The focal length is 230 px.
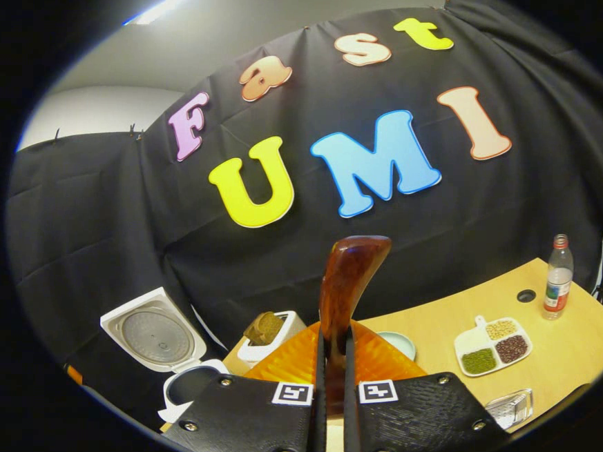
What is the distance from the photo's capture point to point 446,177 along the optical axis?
0.560 m

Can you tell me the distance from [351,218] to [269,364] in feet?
2.161

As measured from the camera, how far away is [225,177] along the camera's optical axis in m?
0.830

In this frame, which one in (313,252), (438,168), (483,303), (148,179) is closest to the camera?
(483,303)

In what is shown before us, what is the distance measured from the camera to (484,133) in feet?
1.530

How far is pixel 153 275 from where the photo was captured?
1.008 meters

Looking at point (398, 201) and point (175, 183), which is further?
point (175, 183)

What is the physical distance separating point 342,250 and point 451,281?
2.427 ft

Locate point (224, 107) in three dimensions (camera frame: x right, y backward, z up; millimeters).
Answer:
(-361, -804, 581)

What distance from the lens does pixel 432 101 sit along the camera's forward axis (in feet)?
1.715

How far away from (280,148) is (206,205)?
414mm

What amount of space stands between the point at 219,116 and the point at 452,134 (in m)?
0.908

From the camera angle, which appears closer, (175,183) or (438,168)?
(438,168)

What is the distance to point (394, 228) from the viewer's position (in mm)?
659

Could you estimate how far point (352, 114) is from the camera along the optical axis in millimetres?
638

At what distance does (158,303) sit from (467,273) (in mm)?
920

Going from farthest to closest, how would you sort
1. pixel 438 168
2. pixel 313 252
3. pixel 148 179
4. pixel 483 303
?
pixel 148 179 > pixel 313 252 > pixel 438 168 > pixel 483 303

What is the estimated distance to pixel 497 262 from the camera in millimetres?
523

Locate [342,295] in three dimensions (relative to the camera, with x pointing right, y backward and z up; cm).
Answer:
(1.8, -9.3, -3.5)

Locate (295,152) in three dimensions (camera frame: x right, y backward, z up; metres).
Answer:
(-0.025, -0.734, 0.288)

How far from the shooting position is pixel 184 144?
0.887 meters

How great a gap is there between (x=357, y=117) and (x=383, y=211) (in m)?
0.366

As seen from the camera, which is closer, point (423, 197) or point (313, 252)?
point (423, 197)
